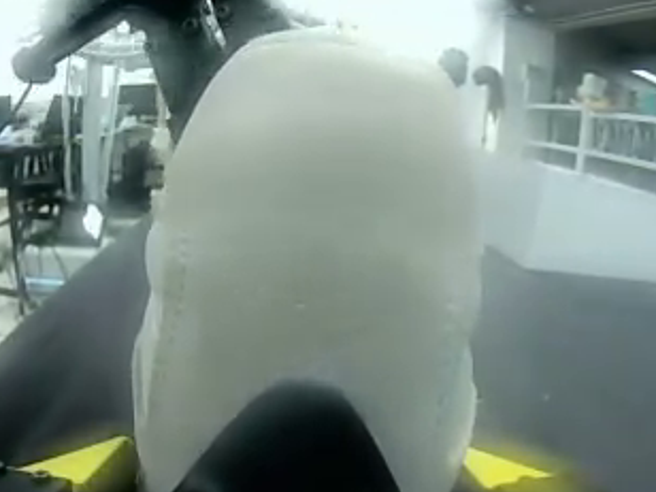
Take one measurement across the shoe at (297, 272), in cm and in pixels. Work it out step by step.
True size ≈ 6.2 cm
Edge pixels: (145, 257), (479, 291)
Size in pixels = sqrt((479 - 145)^2 + (291 - 257)^2) = 336 px
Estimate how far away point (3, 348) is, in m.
0.190
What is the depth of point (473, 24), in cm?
411.5
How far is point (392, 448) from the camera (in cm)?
7.9
